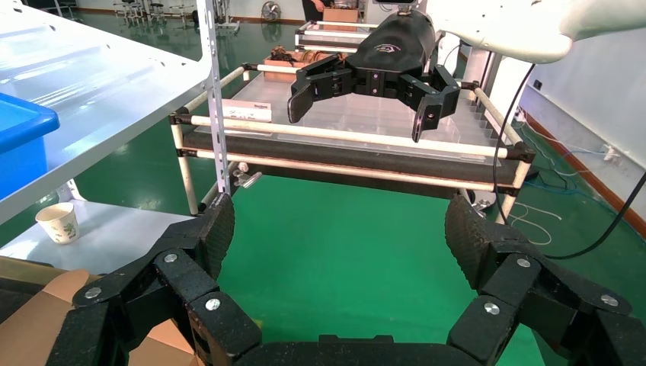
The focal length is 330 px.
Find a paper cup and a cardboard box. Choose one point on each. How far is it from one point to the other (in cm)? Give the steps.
Paper cup: at (57, 216), depth ≈ 77.9 cm
Cardboard box: at (30, 329), depth ≈ 39.8 cm
Difference in the image plane ≈ 29.5 cm
Depth difference = 77.9 − 39.8 = 38.1 cm
Distance = √(difference in the image plane² + depth difference²) = √(29.5² + 38.1²) = 48.2 cm
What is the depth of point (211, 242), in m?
0.125
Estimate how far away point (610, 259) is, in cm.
190.9
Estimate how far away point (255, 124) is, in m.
1.074
